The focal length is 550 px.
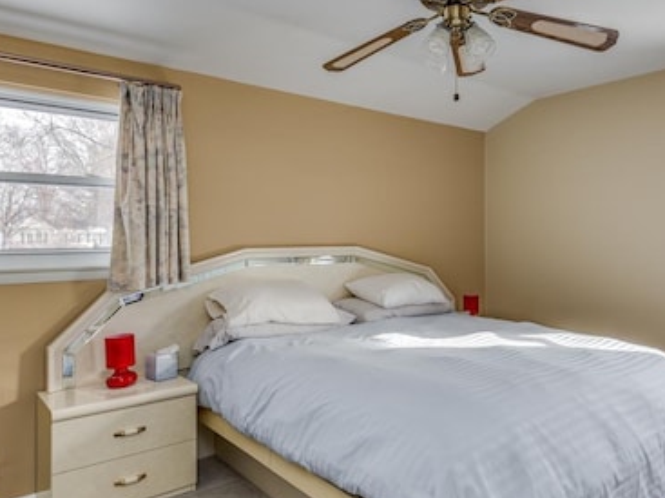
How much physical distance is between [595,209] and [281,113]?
2515 millimetres

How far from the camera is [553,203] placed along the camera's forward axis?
4.42 m

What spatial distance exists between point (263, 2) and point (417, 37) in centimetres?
95

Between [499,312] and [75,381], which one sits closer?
[75,381]

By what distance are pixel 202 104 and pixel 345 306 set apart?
1626mm

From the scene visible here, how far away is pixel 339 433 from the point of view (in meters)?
2.08

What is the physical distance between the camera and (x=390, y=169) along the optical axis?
14.7 ft

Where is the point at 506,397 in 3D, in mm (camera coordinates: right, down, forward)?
(662, 563, 2012)

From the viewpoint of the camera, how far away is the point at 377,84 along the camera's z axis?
4.02 m

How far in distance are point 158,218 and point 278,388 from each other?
4.22ft

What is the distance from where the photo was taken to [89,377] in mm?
3173

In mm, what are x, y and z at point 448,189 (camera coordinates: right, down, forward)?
(1055, -541, 4836)

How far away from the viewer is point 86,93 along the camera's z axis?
3.23 m

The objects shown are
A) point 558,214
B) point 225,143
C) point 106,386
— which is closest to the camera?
point 106,386

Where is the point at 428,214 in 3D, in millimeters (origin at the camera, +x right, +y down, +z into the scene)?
(849, -302, 4710)

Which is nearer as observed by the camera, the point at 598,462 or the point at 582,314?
the point at 598,462

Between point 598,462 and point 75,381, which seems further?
point 75,381

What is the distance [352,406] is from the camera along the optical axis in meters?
2.13

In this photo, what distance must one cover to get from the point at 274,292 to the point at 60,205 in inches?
49.3

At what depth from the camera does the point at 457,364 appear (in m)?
2.44

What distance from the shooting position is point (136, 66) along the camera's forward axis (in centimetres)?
337

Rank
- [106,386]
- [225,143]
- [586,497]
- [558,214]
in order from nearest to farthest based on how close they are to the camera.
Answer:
[586,497], [106,386], [225,143], [558,214]

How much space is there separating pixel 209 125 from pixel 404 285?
1.70m
